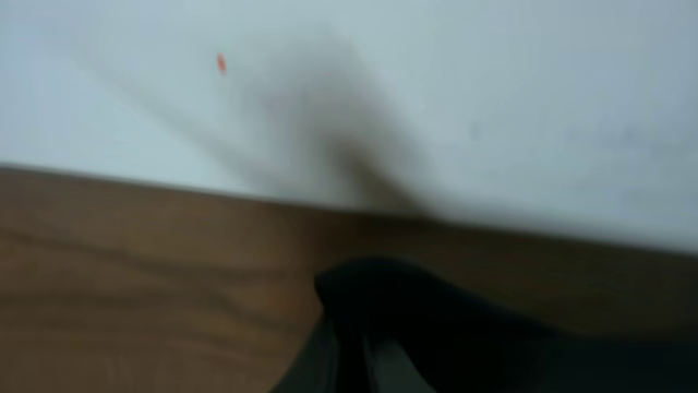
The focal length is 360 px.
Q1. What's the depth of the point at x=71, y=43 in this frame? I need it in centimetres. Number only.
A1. 24.1

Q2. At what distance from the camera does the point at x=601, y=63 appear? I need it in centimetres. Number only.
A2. 20.3

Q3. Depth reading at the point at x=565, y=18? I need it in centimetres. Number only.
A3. 18.5

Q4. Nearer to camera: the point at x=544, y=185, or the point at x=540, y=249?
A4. point at x=544, y=185

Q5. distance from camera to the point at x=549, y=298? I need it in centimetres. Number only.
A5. 33.5

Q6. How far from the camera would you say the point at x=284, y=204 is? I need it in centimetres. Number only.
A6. 37.5

